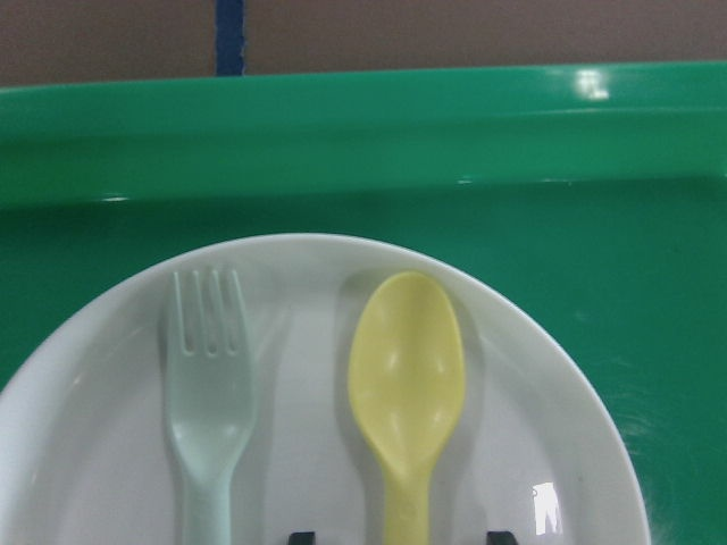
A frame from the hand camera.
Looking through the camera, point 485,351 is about 16 cm away.
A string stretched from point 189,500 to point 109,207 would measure 9 cm.
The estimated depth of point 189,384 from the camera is 15 cm.
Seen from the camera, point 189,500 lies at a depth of 15 cm.
